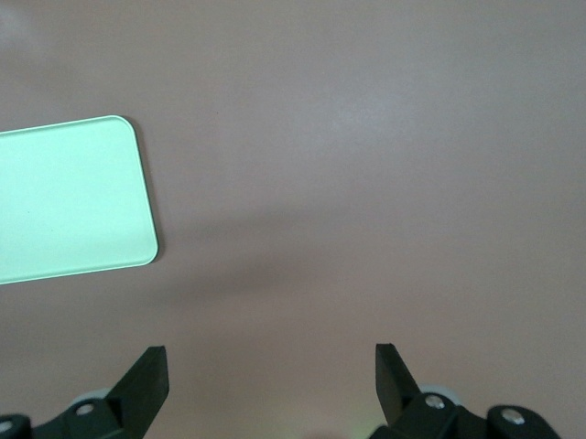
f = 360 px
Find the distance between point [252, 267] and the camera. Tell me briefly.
The camera is 25.3 in from point [252, 267].
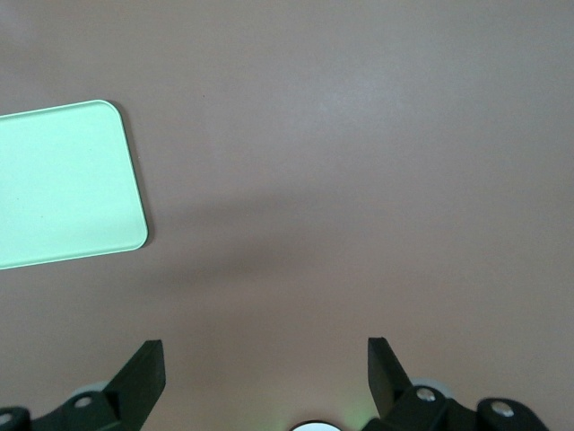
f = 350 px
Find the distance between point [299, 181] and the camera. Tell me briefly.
The camera is 23.9 in from point [299, 181].
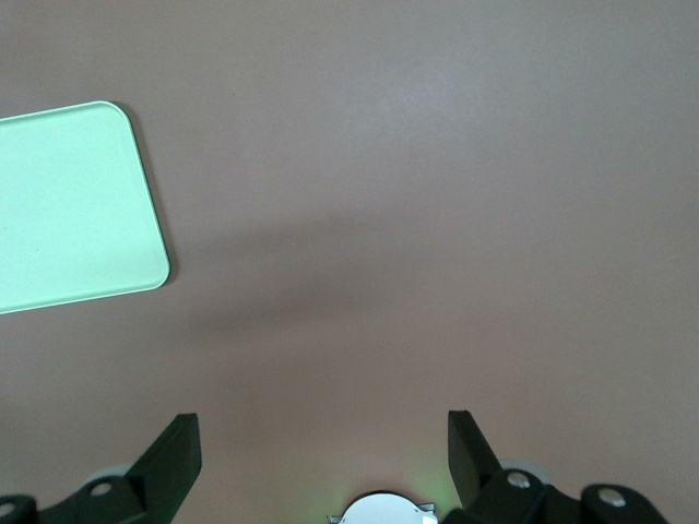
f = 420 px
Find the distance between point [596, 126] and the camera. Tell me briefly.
The camera is 22.1 in from point [596, 126].
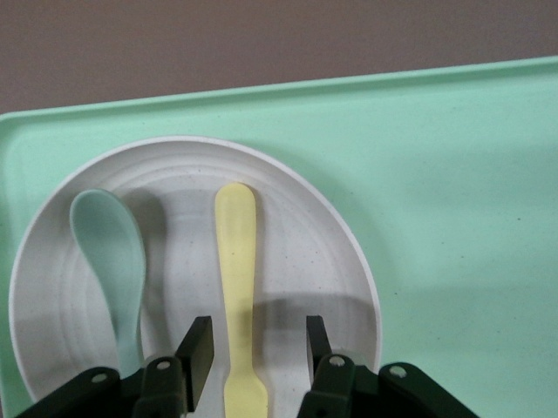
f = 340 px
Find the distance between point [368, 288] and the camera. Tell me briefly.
The camera is 6.3 in from point [368, 288].
